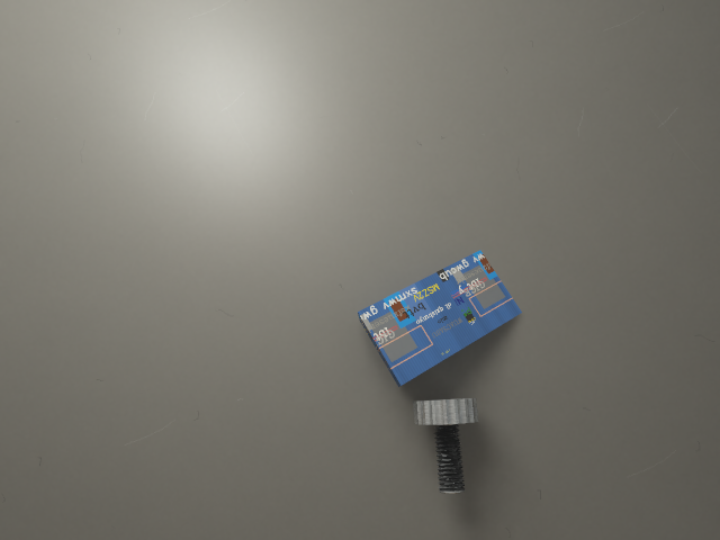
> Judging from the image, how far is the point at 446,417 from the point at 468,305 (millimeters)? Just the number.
77
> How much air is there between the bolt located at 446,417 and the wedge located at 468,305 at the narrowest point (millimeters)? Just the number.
12
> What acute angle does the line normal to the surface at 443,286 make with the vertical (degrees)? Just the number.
21
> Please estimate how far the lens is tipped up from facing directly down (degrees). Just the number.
13
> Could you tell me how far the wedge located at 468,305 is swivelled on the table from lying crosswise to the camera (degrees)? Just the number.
30
